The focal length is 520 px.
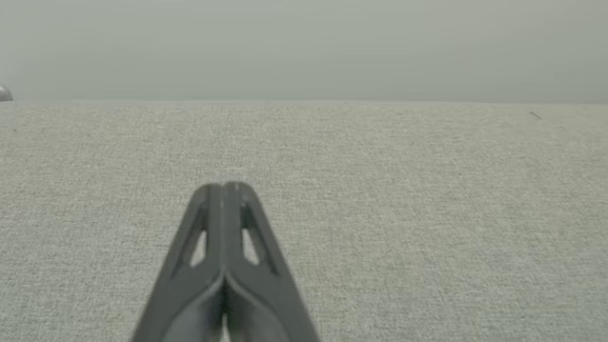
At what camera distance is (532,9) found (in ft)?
2.204

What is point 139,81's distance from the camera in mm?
703

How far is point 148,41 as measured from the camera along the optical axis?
0.667 meters

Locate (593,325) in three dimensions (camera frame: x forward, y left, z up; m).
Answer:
(0.283, -0.142, -0.077)

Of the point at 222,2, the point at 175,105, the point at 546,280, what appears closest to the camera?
the point at 546,280

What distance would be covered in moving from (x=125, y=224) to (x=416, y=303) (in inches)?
6.75

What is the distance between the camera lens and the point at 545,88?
29.06 inches

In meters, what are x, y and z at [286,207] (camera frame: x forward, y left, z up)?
(0.331, 0.012, -0.023)

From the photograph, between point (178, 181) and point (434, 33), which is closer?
point (178, 181)

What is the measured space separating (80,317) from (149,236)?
0.217ft

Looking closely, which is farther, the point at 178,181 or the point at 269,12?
the point at 269,12

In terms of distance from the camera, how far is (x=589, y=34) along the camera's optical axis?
69.6 centimetres

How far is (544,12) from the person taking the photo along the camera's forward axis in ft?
2.213

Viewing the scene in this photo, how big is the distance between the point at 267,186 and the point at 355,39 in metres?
0.390

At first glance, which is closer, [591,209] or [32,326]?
[32,326]

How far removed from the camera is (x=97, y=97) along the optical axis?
71.3cm

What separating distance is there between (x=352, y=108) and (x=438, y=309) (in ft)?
0.765

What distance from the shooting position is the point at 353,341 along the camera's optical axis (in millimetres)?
258

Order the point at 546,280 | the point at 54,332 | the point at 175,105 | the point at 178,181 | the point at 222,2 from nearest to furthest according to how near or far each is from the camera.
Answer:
1. the point at 54,332
2. the point at 546,280
3. the point at 178,181
4. the point at 175,105
5. the point at 222,2

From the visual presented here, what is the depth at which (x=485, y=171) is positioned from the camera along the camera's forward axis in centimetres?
39.0

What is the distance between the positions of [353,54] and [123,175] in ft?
1.397

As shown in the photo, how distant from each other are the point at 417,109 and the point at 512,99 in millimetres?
317

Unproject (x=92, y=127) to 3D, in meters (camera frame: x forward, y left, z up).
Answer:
(0.403, 0.175, 0.037)
